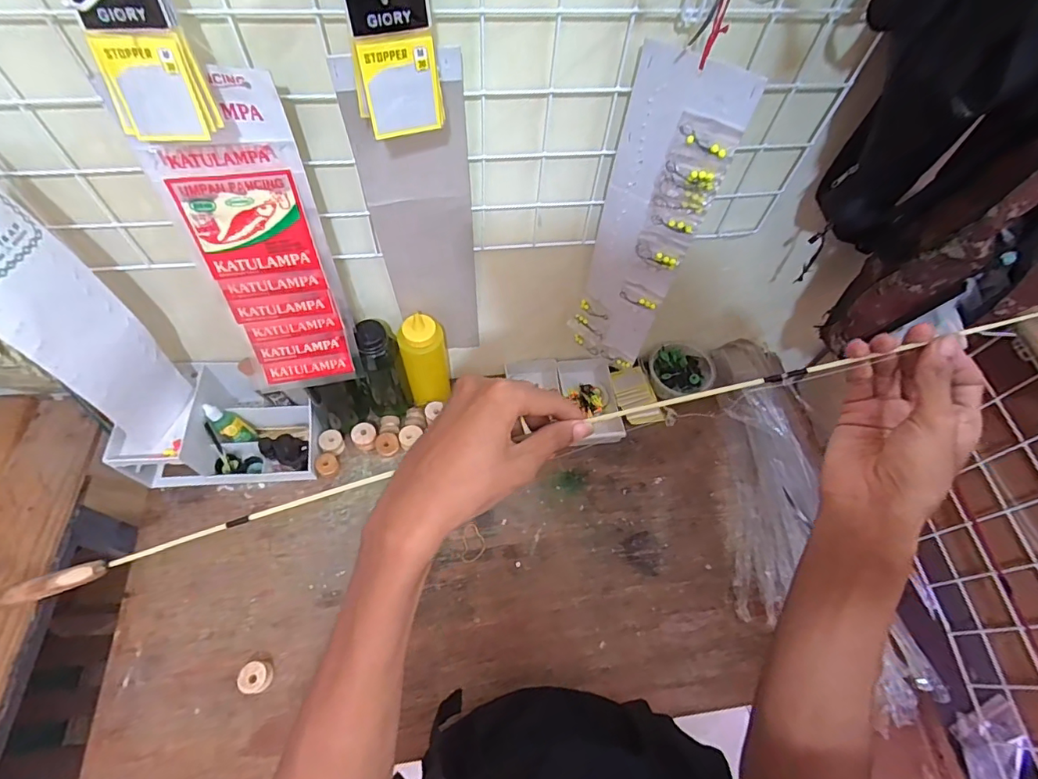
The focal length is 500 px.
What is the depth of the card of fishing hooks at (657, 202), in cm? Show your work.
Edges: (712, 60), (611, 361)
Real size ≈ 34.2 cm
Size in pixels = √((712 − 611)² + (361 − 60)²) = 317 px
Depth = focal length × real size ÷ size in pixels = 500 × 34.2 ÷ 317 = 53.9 cm
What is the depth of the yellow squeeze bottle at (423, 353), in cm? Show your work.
Edges: (414, 312), (437, 401)
Real size ≈ 12.6 cm
Size in pixels = √((437 − 414)² + (401 − 312)²) = 92 px
Depth = focal length × real size ÷ size in pixels = 500 × 12.6 ÷ 92 = 68.5 cm
